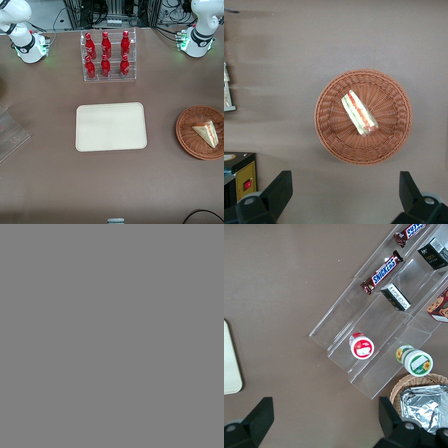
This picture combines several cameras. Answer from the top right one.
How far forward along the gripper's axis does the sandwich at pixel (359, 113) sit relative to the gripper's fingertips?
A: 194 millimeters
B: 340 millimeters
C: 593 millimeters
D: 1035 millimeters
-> B
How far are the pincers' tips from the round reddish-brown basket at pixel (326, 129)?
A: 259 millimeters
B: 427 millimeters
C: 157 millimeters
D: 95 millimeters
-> B
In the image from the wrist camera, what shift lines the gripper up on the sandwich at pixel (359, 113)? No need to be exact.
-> Right 11 millimeters and up 2 millimeters
